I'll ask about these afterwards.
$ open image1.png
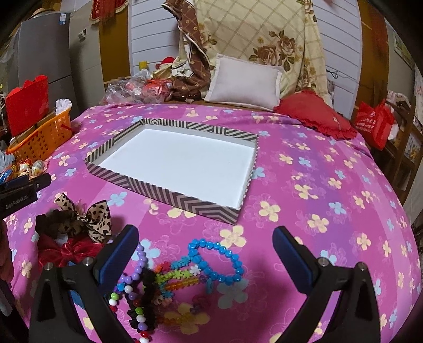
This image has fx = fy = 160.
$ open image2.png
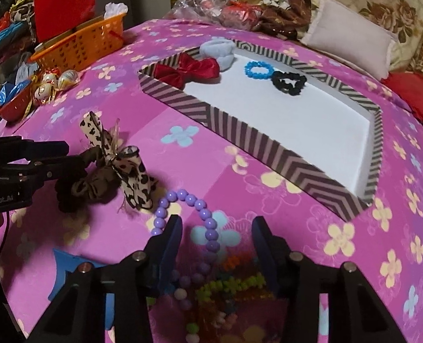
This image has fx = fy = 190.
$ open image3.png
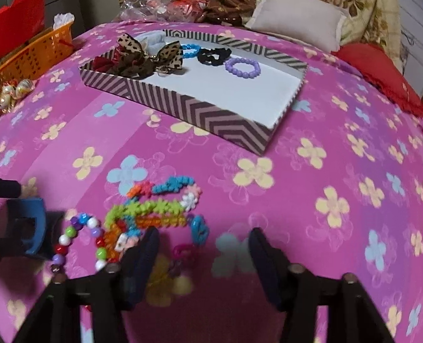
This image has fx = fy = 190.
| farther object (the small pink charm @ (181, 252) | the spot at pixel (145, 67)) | The spot at pixel (145, 67) |
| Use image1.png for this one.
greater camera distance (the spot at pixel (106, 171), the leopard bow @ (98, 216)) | The spot at pixel (106, 171) |
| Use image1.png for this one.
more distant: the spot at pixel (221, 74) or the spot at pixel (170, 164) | The spot at pixel (221, 74) |
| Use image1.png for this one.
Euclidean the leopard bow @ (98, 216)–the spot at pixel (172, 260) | 12.0 centimetres |
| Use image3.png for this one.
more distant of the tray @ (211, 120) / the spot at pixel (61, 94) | The spot at pixel (61, 94) |
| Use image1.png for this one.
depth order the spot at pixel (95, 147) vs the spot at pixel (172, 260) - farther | The spot at pixel (95, 147) |
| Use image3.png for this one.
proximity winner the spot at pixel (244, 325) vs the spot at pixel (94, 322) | The spot at pixel (94, 322) |
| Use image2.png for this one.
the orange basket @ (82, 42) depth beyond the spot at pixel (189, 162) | 14.8 centimetres |
